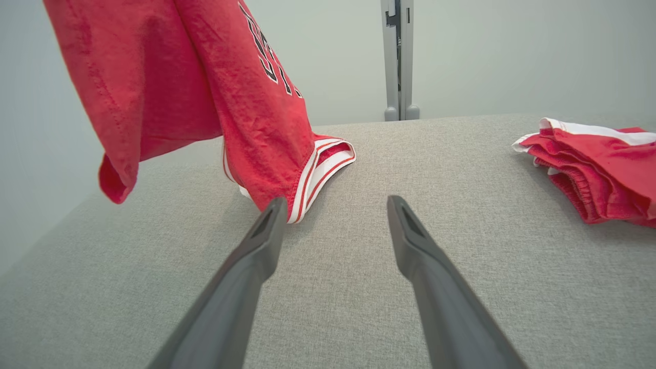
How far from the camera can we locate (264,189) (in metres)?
0.244

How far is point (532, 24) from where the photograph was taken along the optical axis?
1.977 feet

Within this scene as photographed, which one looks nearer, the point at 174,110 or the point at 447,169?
the point at 174,110

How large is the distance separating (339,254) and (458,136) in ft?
0.905

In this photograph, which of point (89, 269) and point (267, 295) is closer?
point (267, 295)

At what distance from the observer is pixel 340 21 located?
708 millimetres

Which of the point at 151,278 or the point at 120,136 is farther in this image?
the point at 151,278

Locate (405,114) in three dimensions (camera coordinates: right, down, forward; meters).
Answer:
(0.259, -0.230, 0.831)

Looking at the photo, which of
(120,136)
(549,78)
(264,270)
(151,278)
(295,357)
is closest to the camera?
(264,270)

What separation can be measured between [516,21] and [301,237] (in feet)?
2.492

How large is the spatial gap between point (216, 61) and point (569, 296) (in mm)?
336

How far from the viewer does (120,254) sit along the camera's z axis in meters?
0.338

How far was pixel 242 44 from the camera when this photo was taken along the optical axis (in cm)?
19.6

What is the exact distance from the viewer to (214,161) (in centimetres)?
47.7

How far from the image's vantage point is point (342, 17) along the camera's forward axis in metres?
0.700

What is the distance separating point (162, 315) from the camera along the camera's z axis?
26.2 centimetres

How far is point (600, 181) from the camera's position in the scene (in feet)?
0.690

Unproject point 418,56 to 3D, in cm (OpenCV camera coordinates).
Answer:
(26.2, -36.7, 71.6)

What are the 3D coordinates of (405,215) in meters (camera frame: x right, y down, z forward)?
(0.030, 0.012, 0.098)

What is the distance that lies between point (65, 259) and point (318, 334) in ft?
1.358

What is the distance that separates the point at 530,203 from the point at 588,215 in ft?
0.159

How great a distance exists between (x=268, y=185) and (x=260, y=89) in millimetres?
88

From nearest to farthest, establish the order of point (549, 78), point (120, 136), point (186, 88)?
point (120, 136)
point (186, 88)
point (549, 78)
